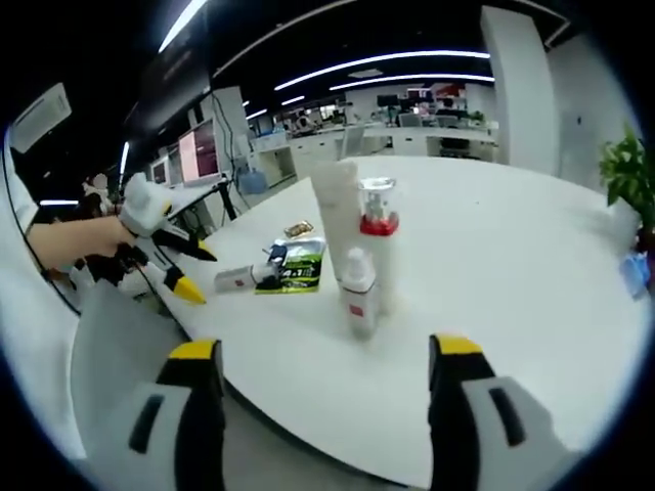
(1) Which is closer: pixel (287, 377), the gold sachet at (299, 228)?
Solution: pixel (287, 377)
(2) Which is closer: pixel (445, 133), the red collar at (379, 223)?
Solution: red collar at (379, 223)
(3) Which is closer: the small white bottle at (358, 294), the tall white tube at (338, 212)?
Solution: small white bottle
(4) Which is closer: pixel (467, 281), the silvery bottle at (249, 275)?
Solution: pixel (467, 281)
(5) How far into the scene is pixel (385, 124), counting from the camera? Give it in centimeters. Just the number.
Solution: 421.1
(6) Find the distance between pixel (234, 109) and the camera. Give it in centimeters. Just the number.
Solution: 382.6
